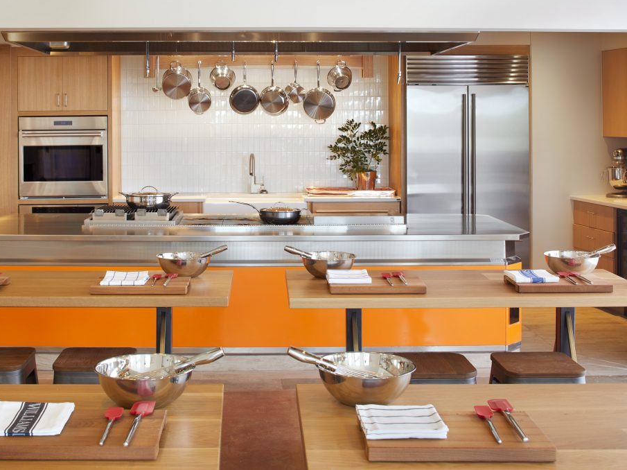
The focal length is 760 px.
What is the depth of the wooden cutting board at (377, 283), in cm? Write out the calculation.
Edge pixels: (328, 284), (425, 284)
Physical size: about 39.1 cm
Size in the image = 425 - 328 = 97 px
Distance from the camera = focal length * physical size / size in the image = 760 * 39.1 / 97 = 306.4 cm
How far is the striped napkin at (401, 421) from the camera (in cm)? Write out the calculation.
Edge pixels: (358, 421), (444, 422)
Physical size: about 17.8 cm
Size in the image = sqrt((444 - 358)^2 + (422 - 421)^2) = 86 px
Distance from the camera = focal length * physical size / size in the image = 760 * 17.8 / 86 = 157.3 cm
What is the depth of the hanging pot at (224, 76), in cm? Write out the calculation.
Edge pixels: (212, 68), (232, 85)
Physical size: about 17.0 cm
Size in the image = sqrt((232 - 212)^2 + (85 - 68)^2) = 26 px
Distance from the camera = focal length * physical size / size in the image = 760 * 17.0 / 26 = 496.9 cm
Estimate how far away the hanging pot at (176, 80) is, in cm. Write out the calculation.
Edge pixels: (176, 61), (176, 99)
Physical size: about 24.4 cm
Size in the image = 99 - 61 = 38 px
Distance from the camera = focal length * physical size / size in the image = 760 * 24.4 / 38 = 488.0 cm
